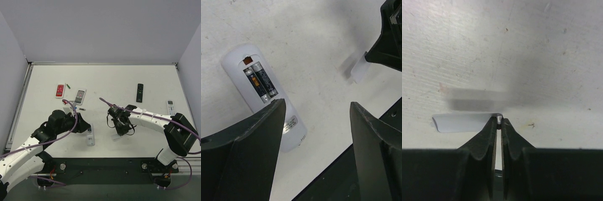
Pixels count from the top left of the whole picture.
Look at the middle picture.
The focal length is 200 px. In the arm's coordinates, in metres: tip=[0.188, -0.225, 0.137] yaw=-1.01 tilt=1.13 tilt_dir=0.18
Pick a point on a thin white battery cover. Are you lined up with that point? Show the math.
Thin white battery cover: at (359, 70)
Spot straight below the gripper: (259, 104)
Gap right in the picture ~ 0.157 m
Gap up in the picture ~ 0.058 m
Picture right, in the arm's axes = (cos(yaw), sin(yaw)) = (cos(-1.01), sin(-1.01)) = (0.532, -0.847)
Picture up, in the arm's axes = (-sin(yaw), cos(yaw)) = (0.847, 0.532)
Move = gap right * picture right + gap up * picture up = 0.157 * (0.532, -0.847) + 0.058 * (0.847, 0.532) = (0.133, -0.102) m
Target = tip + move = (0.188, -0.225) + (0.133, -0.102) = (0.321, -0.327) m
Distance to move = sqrt(0.133**2 + (-0.102)**2) = 0.168 m
Lined up (within 0.02 m)? 0.168 >= 0.02, so no
